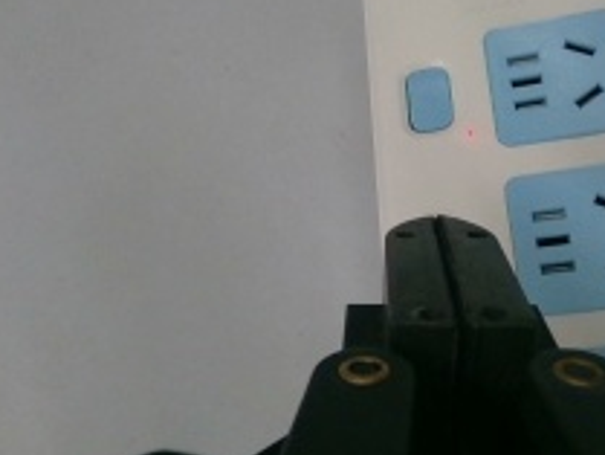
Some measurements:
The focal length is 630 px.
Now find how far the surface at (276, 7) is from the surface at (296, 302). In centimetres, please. 10.4 cm or so.
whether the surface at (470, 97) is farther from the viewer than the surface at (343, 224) No
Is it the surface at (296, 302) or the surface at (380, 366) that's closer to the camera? The surface at (380, 366) is nearer the lens.
